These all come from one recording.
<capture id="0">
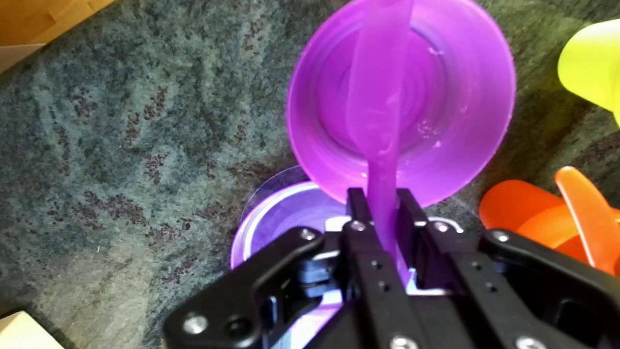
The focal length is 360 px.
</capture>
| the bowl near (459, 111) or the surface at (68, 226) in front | the bowl near (459, 111) |
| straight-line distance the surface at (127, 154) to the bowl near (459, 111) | 28.2cm |
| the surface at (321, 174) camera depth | 20.9cm |
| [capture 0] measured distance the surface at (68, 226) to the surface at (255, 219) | 18.7cm |
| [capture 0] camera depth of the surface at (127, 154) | 32.5cm |
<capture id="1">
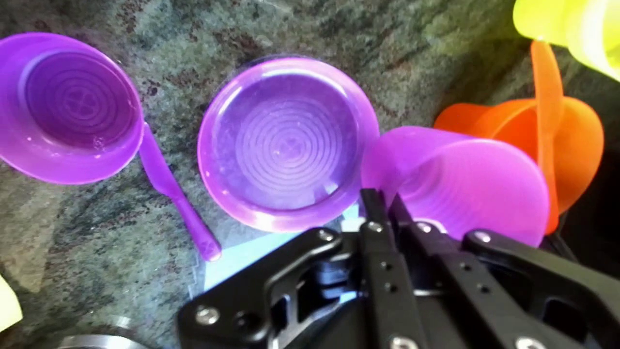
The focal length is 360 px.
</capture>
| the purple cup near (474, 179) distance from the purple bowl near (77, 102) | 32.8cm |
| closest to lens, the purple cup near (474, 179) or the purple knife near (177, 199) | the purple cup |
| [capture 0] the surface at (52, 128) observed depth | 31.3cm |
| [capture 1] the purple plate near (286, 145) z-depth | 37.2cm |
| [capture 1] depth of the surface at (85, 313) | 40.5cm |
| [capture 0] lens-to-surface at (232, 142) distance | 32.4cm |
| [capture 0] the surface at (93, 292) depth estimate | 38.5cm |
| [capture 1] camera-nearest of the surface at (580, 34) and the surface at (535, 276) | the surface at (535, 276) |
